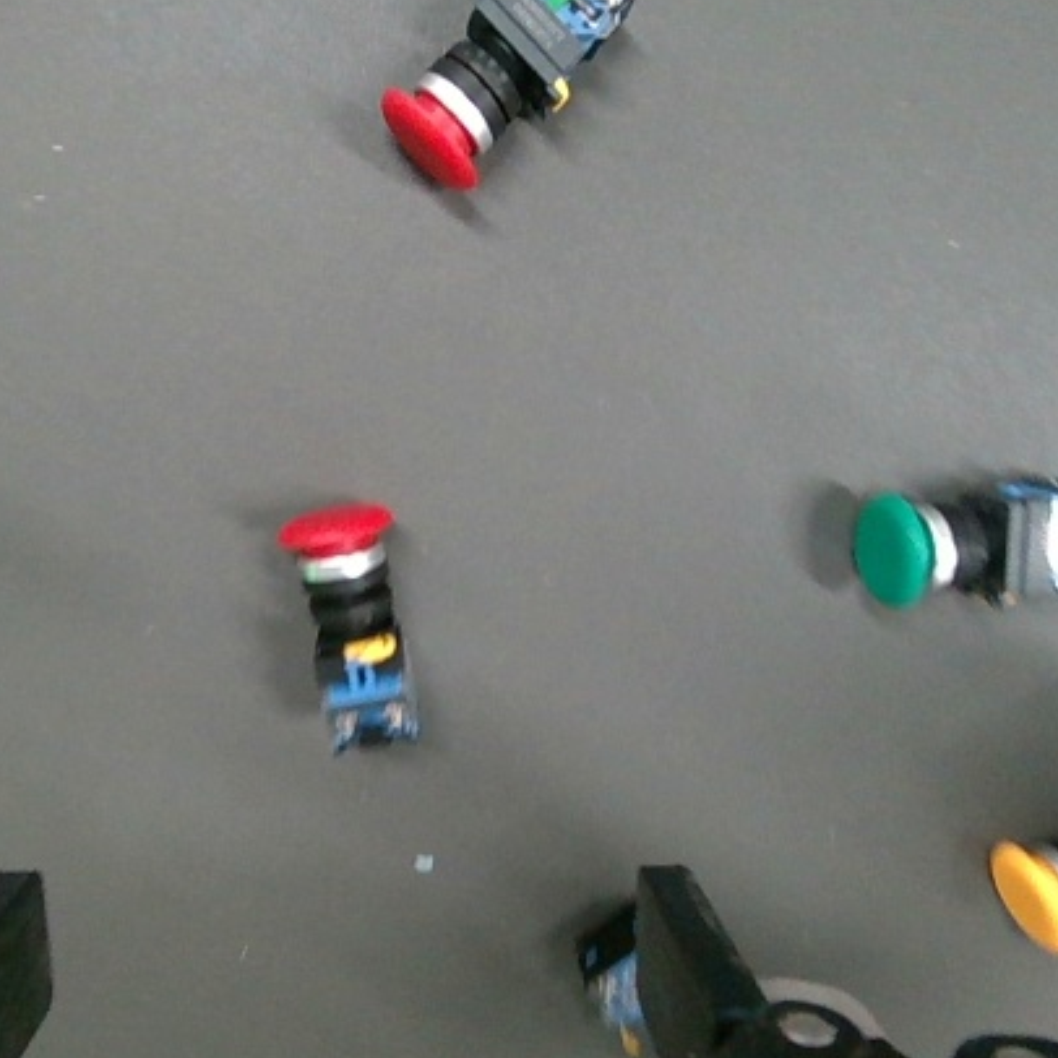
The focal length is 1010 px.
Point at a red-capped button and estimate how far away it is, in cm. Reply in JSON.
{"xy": [428, 131], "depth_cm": 29.8}
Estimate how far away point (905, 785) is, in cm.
37.9
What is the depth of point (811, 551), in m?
0.36
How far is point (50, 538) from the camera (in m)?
0.35
